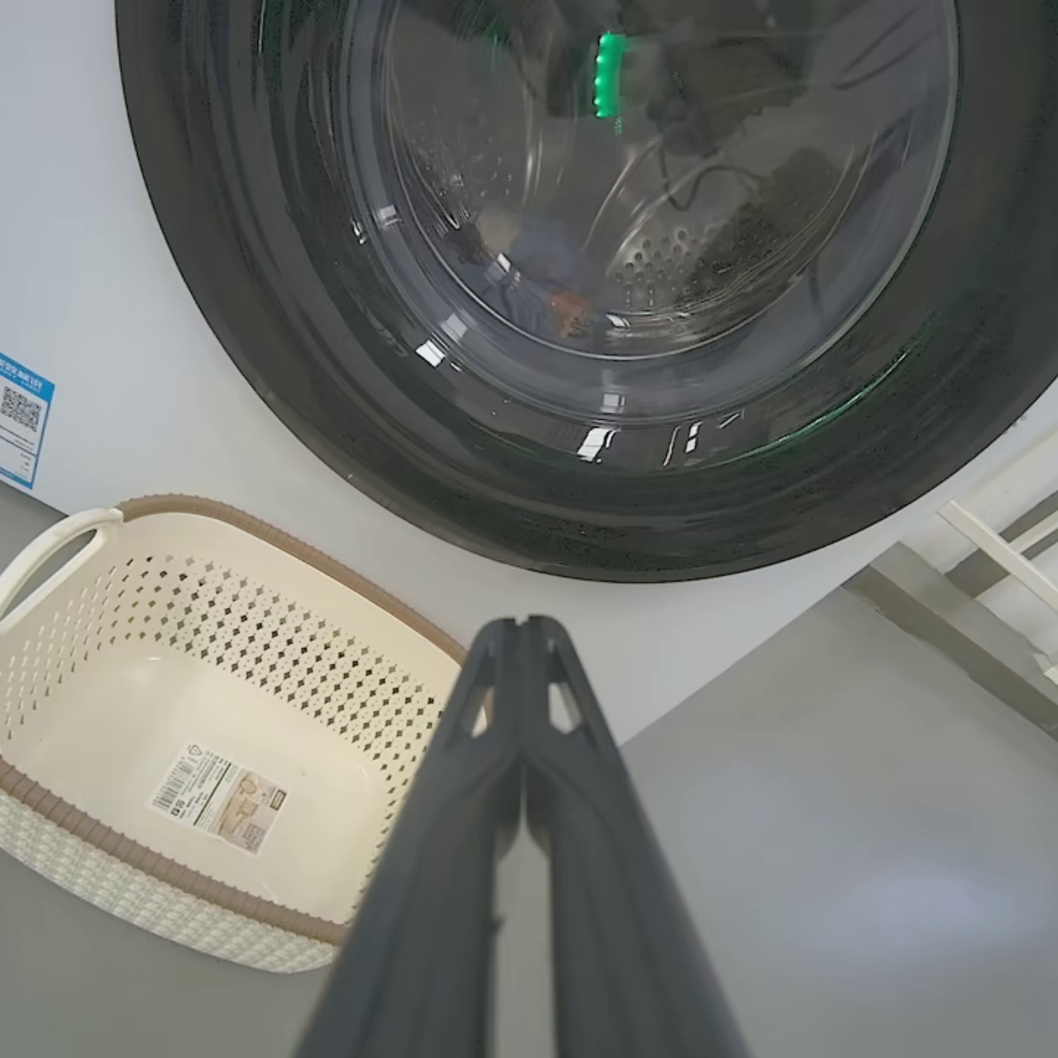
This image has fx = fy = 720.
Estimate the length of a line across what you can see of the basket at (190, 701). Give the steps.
Real size: about 23.0 cm
Edges: (98, 905), (270, 527)
Size in the image = sqrt((270 - 98)^2 + (905 - 527)^2) = 415 px
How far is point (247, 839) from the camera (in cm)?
46.4
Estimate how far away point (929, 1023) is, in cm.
70.4
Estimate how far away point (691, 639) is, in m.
0.526
